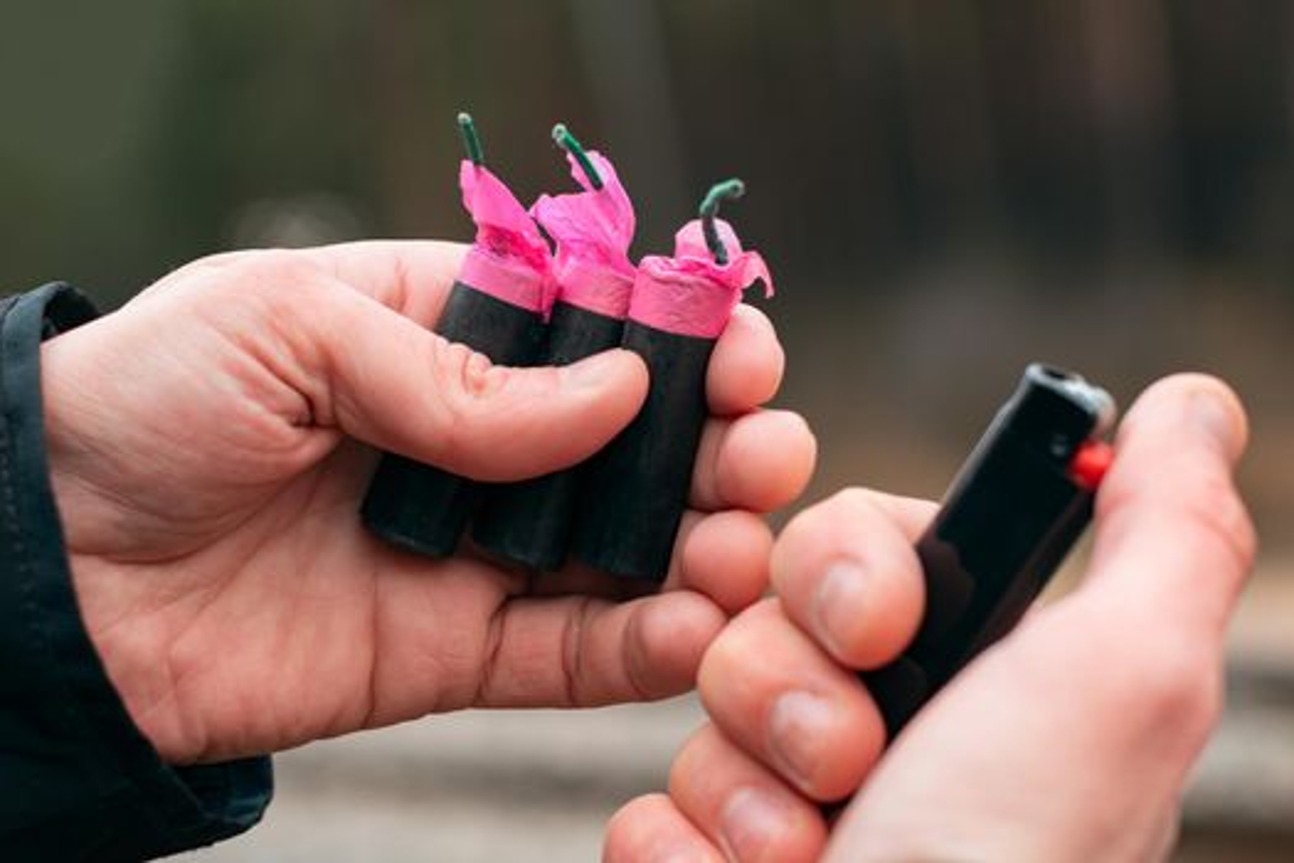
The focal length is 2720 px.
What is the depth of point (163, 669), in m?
0.50
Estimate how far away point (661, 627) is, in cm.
48.9
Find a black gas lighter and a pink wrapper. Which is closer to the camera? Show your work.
Black gas lighter: at (1001, 533), depth ≈ 41.1 cm
Pink wrapper: at (592, 240), depth ≈ 49.1 cm
Depths: 41.1 < 49.1
Closer to the camera: black gas lighter
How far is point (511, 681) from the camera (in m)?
0.52
